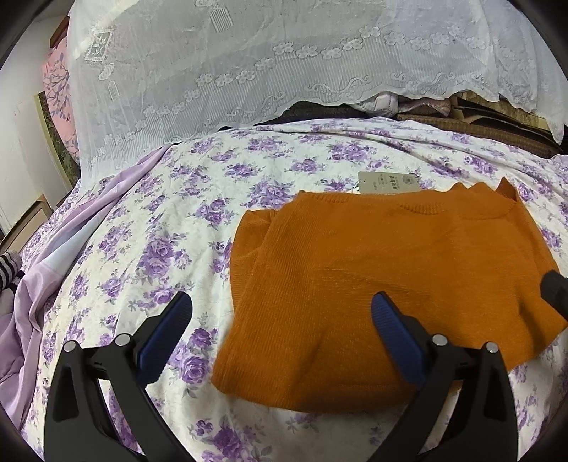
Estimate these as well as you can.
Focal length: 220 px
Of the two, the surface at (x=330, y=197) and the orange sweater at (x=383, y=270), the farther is the surface at (x=330, y=197).
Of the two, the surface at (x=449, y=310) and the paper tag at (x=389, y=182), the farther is the paper tag at (x=389, y=182).
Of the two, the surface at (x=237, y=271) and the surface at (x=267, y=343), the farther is the surface at (x=237, y=271).
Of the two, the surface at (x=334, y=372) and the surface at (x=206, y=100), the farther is the surface at (x=206, y=100).
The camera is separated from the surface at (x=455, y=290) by 4 in.
